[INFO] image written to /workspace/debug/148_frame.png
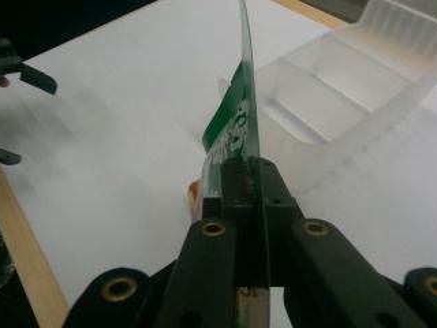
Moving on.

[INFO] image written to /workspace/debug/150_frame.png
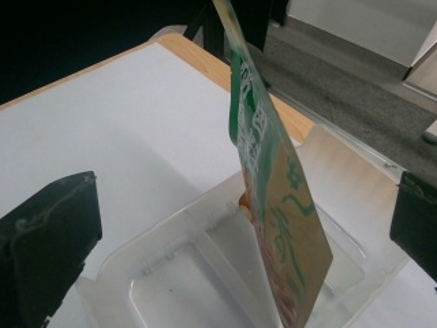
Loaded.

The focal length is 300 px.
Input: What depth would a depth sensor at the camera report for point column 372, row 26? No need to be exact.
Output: Approximately 148 cm.
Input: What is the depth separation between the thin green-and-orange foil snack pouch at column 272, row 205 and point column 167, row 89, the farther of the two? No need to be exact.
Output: Approximately 29 cm.
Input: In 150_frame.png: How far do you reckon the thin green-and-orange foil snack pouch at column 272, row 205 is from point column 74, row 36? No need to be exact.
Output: Approximately 119 cm.
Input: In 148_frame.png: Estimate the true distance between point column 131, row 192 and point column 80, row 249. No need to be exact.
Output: Approximately 8 cm.
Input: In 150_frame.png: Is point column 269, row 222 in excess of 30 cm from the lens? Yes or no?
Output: No.
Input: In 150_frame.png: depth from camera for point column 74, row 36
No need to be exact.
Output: Approximately 108 cm.
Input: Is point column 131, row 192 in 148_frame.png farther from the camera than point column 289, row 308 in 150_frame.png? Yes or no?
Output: Yes.
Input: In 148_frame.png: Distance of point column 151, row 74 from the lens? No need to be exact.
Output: Approximately 44 cm.
